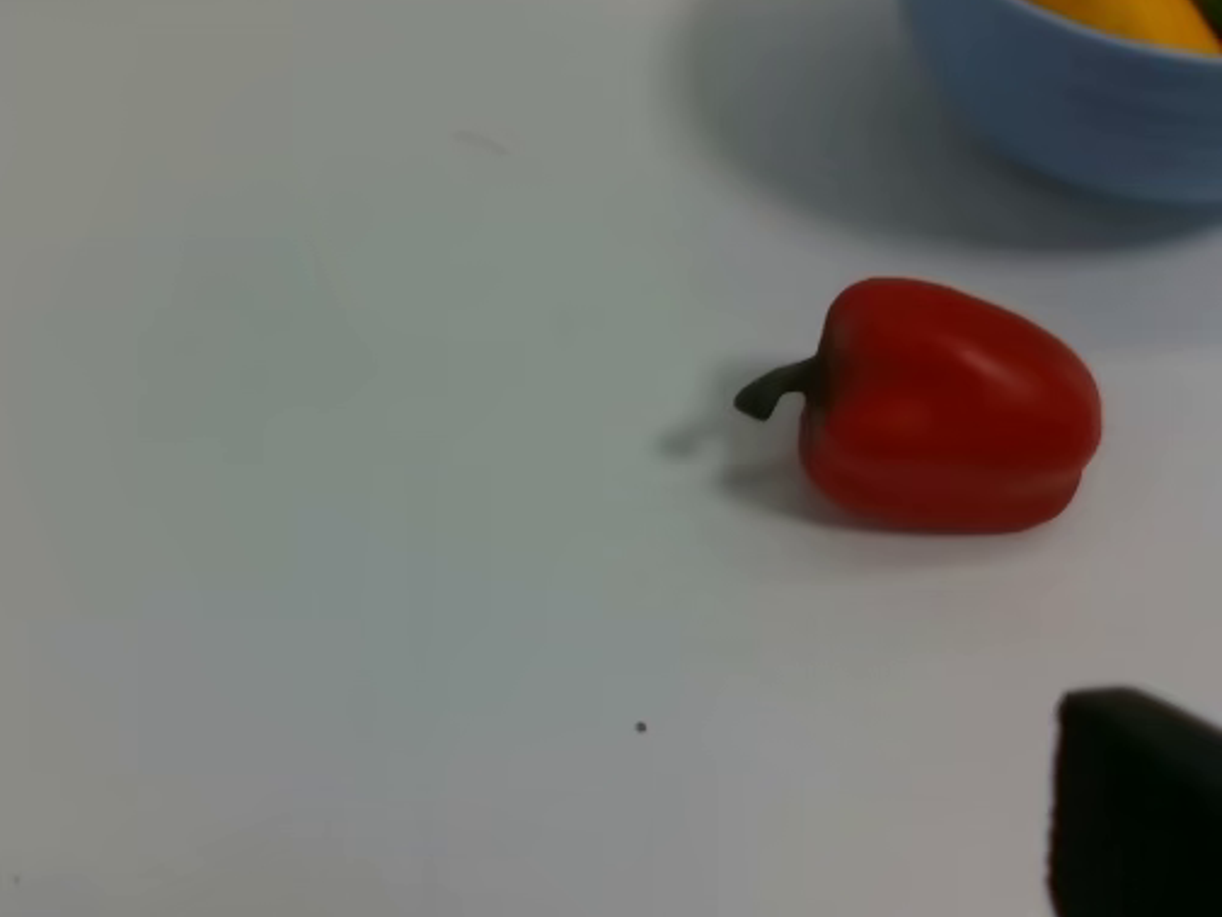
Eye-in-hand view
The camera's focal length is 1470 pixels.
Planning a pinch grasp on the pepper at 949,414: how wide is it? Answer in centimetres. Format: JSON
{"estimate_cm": 8.9}
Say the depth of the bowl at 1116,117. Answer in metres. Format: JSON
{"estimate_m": 0.461}
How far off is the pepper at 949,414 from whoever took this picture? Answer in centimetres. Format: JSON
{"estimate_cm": 42.0}
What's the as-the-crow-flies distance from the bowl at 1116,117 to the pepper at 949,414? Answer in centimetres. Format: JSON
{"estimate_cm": 12.0}
